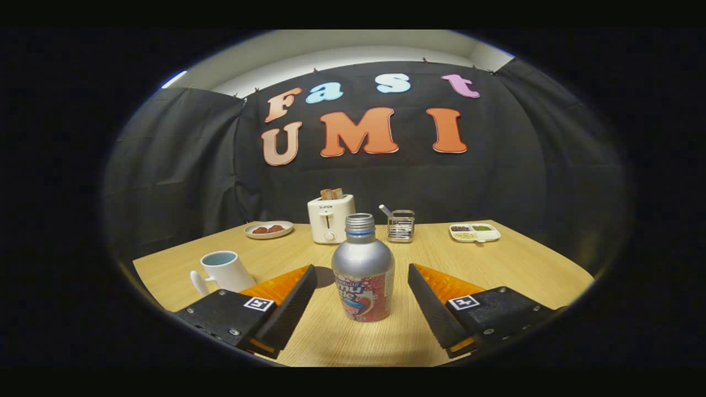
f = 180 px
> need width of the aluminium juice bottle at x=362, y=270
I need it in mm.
69
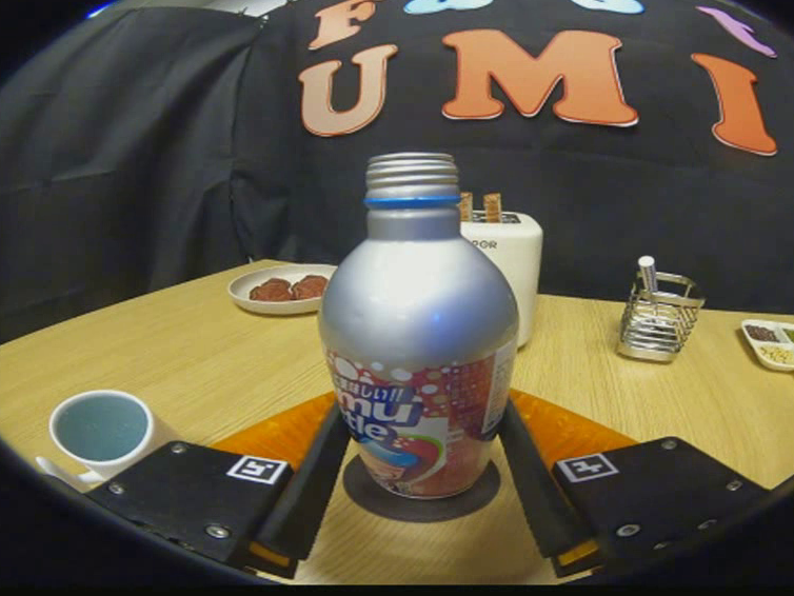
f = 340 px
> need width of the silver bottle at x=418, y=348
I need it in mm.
62
